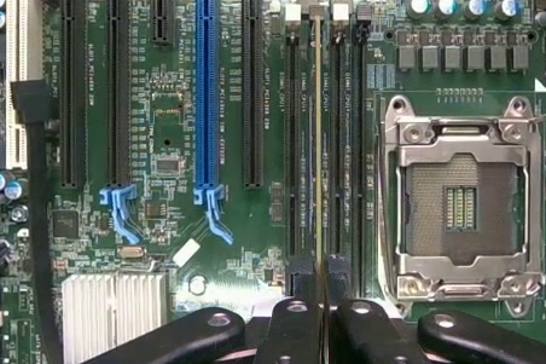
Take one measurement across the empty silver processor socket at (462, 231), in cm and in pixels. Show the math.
Real size ≈ 8.4 cm
Endpoints: (462, 117), (462, 300)
Apparent size = 300 - 117 = 183 px
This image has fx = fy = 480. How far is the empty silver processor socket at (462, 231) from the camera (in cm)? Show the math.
Distance = focal length * real size / apparent size = 480 * 8.4 / 183 = 22.0 cm
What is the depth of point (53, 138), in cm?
22.0
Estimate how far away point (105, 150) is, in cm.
22.0
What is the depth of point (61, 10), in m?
0.211
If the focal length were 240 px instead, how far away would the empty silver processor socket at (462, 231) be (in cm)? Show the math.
Distance = focal length * real size / apparent size = 240 * 8.4 / 183 = 11.0 cm
